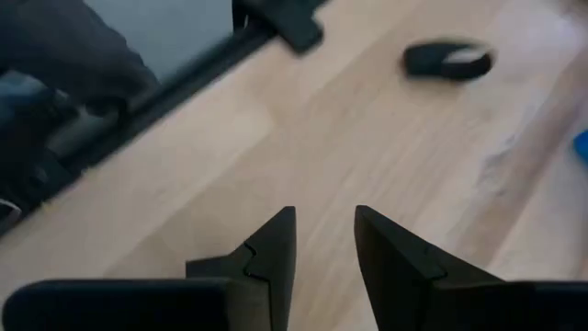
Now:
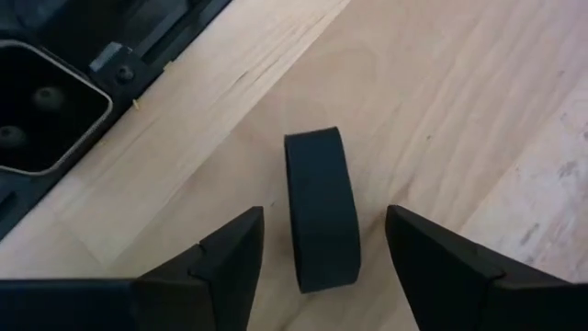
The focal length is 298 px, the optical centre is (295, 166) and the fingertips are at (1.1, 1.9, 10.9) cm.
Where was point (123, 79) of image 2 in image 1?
[35, 180]
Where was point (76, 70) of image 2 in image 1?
out of view
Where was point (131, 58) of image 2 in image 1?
[49, 158]
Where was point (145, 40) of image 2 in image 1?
[69, 141]
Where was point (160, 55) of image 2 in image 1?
[79, 157]
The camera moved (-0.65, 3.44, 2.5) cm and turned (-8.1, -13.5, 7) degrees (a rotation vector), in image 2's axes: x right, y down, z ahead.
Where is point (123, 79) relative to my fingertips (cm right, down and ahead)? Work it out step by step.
In image 1: (35, 180)
Lens distortion: small
Without the rotation = (35, 180) rotated by (8.1, 13.5, -7) degrees = (140, 162)
Disparity in y = 162 − 79 = 83 px
Pixels from centre = 162 − 166 = -4 px
Depth = (focal length × move down − pixels from centre × move ahead) / disparity = (298 × 3.44 − (-4) × 2.5) / 83 = (1025.12 − (-10)) / 83 = 1035.12 / 83 = 12.5 cm
Right of the camera = (x − centre x) × depth / focal length = (123 − 295) × 12.5 / 298 = -7.2 cm
Down from the camera = (y − centre y) × depth / focal length = (79 − 166) × 12.5 / 298 = -3.6 cm
Offset = (right, down, depth) − fingertips = (-7.2, -3.6, 12.5) − (1.1, 1.9, 10.9) = (-8.3, -5.5, 1.6) cm
Between the fingers? no
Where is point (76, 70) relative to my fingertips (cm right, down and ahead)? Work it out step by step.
In image 1: out of view, so can't triangulate
Depth ≈ 10.6 cm
Right of the camera = (x − centre x) × depth / focal length = (76 − 295) × 10.6 / 298 = -7.8 cm
Down from the camera = (y − centre y) × depth / focal length = (70 − 166) × 10.6 / 298 = -3.4 cm
Offset = (right, down, depth) − fingertips = (-7.8, -3.4, 10.6) − (1.1, 1.9, 10.9) = (-8.9, -5.3, -0.3) cm
Between the fingers? no
